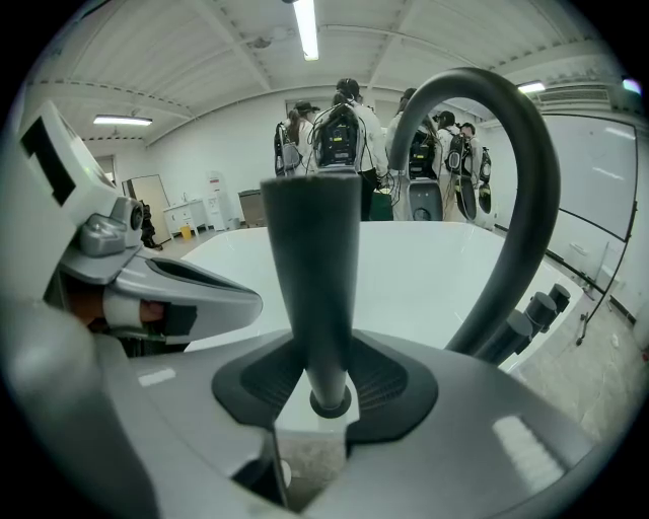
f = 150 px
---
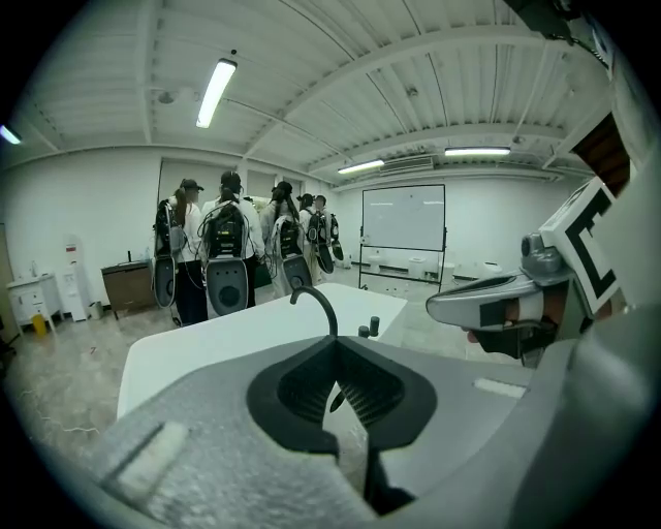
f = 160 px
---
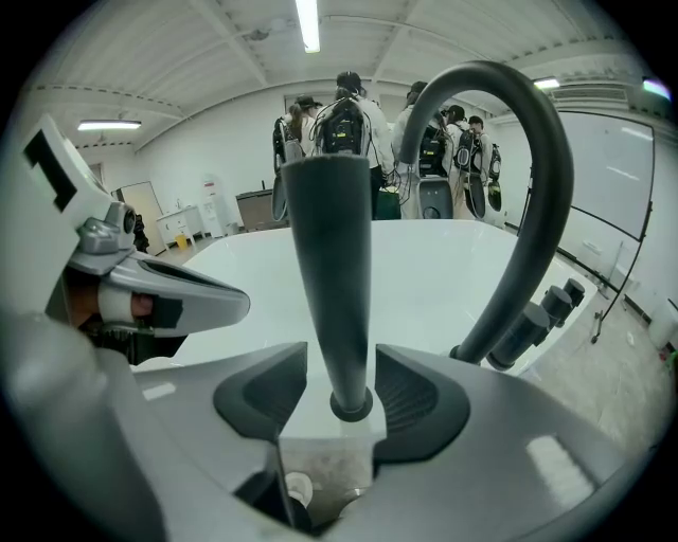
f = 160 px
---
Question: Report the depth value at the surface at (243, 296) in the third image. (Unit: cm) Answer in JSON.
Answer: {"result_cm": 11.0}

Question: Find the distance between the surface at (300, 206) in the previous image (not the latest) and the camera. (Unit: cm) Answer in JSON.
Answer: {"result_cm": 200.8}

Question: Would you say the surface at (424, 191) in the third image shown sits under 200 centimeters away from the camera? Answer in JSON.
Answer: {"result": true}

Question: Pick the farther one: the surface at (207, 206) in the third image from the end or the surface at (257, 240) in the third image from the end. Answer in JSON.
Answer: {"result": "surface at (207, 206) in the third image from the end"}

